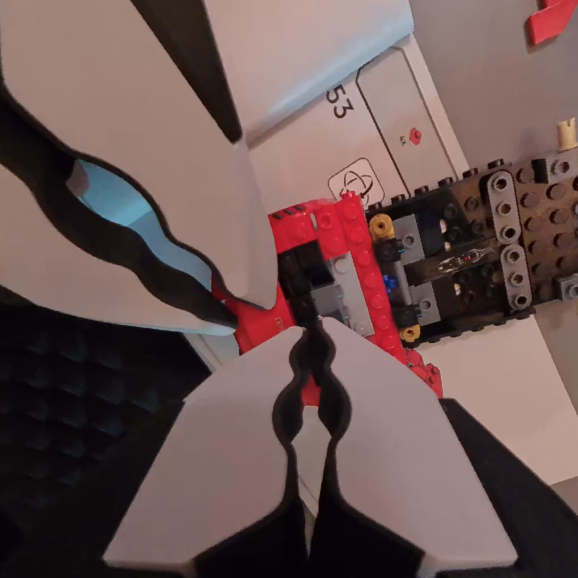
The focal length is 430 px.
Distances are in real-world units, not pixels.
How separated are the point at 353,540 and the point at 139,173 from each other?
8.1 centimetres

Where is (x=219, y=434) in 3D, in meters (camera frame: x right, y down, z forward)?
(-0.014, 0.030, 0.083)

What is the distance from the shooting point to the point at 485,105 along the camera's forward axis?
151 mm

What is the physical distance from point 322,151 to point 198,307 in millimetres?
73

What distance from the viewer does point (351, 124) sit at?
15.7 centimetres

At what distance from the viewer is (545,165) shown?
13.6 cm

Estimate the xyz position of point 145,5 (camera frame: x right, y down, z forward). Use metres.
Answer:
(-0.023, -0.044, 0.080)

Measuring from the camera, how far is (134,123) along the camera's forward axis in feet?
0.29

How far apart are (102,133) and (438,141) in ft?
0.36

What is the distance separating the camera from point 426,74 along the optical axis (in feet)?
0.49

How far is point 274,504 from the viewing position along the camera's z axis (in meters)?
0.07

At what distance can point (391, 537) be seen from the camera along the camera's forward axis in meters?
0.06

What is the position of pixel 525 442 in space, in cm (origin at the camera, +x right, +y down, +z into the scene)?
(10.3, 6.7, 17.2)

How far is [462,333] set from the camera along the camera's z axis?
16.6 centimetres

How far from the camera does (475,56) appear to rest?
0.490ft
